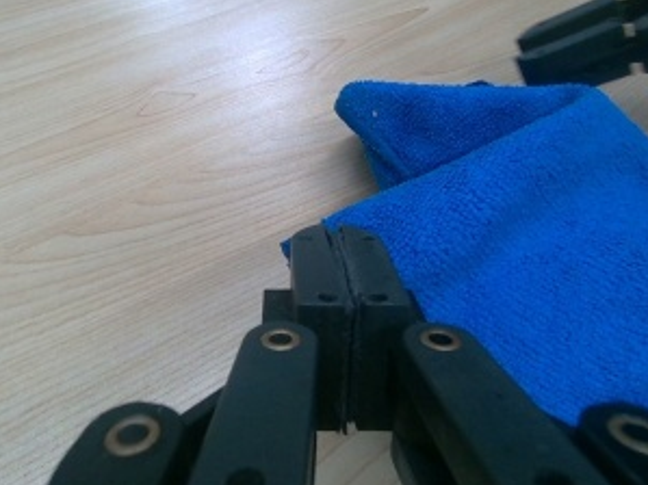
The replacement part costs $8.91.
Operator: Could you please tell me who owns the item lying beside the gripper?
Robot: I can't tell from the photo.
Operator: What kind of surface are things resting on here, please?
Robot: A light wood-grain surface.
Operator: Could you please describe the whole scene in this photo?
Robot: A black robotic gripper with its fingers closed reaches in from the bottom of the view, next to a folded blue cloth on a light wood-grain surface. Part of another black, gripper-like object is visible at the top right.
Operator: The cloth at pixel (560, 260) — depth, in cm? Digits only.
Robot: 16.0
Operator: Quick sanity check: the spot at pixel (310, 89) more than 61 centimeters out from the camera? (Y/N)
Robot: N
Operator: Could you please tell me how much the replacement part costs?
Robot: $8.91
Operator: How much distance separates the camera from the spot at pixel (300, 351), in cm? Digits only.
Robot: 7.1
